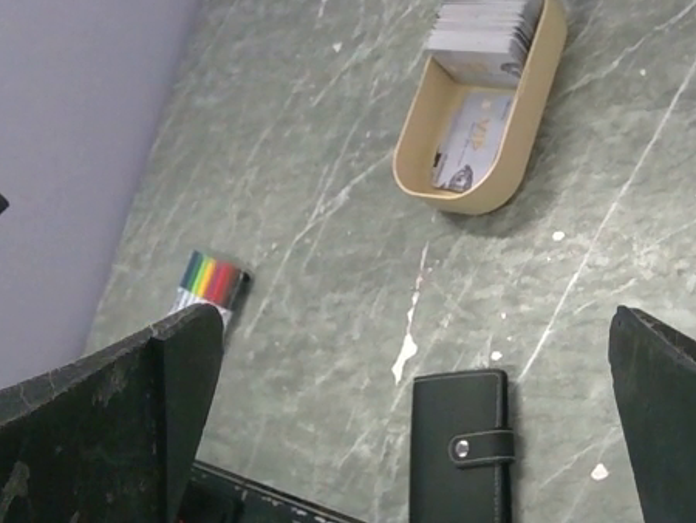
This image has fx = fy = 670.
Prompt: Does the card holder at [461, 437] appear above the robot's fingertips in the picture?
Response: no

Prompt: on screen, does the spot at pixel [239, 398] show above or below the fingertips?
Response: below

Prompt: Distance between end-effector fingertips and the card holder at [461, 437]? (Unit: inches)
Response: 12.2 inches

